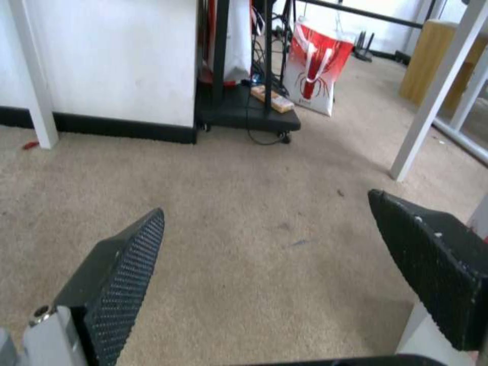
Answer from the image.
- Find the true width of the bag at [319, 54]. (Unit: cm)
- 25.9 cm
